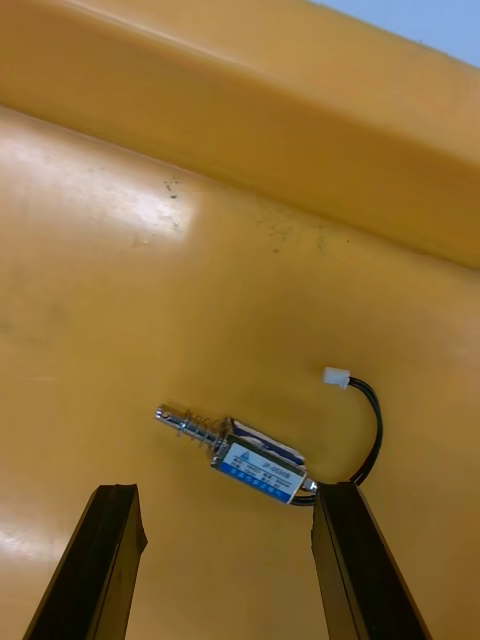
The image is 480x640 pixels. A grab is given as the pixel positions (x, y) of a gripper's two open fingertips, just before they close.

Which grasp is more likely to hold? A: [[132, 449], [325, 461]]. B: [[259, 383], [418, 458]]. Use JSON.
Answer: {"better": "A", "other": "misses"}

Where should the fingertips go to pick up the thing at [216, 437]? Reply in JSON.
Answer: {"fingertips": [[205, 483], [254, 394]]}

